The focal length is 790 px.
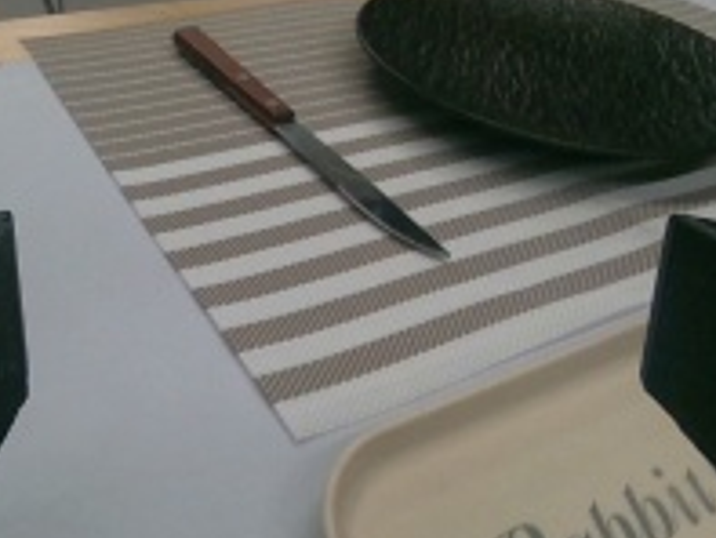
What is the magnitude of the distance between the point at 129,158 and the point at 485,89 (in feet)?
0.60

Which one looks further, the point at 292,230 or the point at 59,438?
the point at 292,230

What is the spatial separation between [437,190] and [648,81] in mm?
164

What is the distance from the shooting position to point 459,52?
1.424ft

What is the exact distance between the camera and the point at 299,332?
26.2cm

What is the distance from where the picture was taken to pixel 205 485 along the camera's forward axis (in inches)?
8.25

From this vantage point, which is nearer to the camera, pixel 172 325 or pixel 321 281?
pixel 172 325

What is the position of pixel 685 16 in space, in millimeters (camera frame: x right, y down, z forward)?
(221, -173, 566)

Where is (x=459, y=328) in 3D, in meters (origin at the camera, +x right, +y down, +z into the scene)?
(0.033, 0.020, 0.276)

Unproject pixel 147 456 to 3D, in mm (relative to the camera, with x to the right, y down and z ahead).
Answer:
(-58, 52, 213)

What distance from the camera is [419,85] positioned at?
1.221 feet

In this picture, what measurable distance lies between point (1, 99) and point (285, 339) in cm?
19.7

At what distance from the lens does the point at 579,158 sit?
382mm

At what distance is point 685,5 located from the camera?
0.58 meters

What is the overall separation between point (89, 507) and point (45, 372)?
0.05m

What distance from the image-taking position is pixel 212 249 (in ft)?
0.94

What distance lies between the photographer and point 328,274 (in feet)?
0.94

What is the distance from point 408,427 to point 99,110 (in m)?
0.22

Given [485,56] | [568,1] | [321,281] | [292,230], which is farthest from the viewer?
[568,1]

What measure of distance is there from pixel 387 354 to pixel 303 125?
140 millimetres

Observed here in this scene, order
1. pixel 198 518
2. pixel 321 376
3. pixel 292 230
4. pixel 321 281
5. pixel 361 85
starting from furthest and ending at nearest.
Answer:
pixel 361 85
pixel 292 230
pixel 321 281
pixel 321 376
pixel 198 518

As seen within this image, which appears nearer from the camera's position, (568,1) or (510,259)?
(510,259)

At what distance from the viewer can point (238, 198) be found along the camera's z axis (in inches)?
12.38
